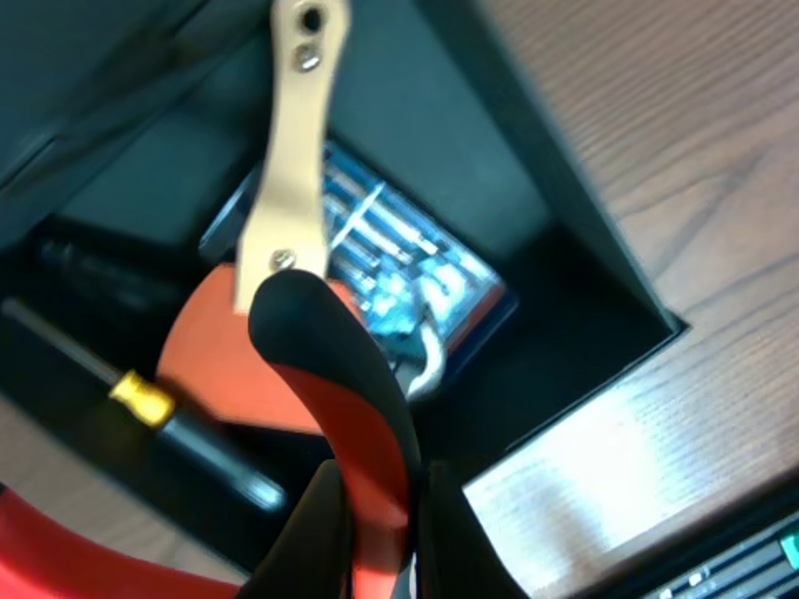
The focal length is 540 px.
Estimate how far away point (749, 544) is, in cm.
32.6
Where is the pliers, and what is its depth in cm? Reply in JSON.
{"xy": [382, 513], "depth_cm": 7.7}
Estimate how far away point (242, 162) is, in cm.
23.3
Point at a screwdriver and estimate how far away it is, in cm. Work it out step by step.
Position in the image: (172, 418)
Endpoints: (5, 301), (285, 500)
Apparent span = √((285 - 5)² + (500 - 301)²) = 344 px
Real span ≈ 13.7 cm
Depth = focal length × real span / apparent span = 540 × 13.7 / 344 = 21.5 cm
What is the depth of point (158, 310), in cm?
24.1
